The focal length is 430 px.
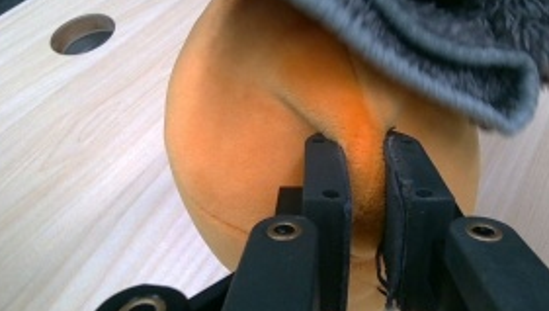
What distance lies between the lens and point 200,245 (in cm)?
22.6

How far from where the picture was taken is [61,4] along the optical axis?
37.4 cm

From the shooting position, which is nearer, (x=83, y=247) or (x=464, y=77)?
(x=464, y=77)

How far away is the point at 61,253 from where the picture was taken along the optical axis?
235 millimetres

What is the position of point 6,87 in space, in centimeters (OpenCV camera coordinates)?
(-18.8, -4.9, 32.0)

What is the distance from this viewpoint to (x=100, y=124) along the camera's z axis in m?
0.286

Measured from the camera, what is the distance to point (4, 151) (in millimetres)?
283

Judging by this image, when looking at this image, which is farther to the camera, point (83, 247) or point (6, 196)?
point (6, 196)

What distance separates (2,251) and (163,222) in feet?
0.275

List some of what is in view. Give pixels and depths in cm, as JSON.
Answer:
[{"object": "cloth", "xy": [454, 28], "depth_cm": 10.6}, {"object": "orange ball", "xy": [251, 106], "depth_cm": 10.0}]

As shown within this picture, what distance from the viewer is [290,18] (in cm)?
10.1

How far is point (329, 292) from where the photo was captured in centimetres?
8.0

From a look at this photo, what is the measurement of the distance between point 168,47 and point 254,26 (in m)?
0.238

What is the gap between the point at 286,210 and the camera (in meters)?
0.083

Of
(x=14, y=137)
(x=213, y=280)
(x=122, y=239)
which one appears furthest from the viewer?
(x=14, y=137)

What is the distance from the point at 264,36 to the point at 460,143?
0.057 m

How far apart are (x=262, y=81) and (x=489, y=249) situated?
61mm

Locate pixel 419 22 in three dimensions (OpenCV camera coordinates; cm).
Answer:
(3.6, -3.3, 10.1)
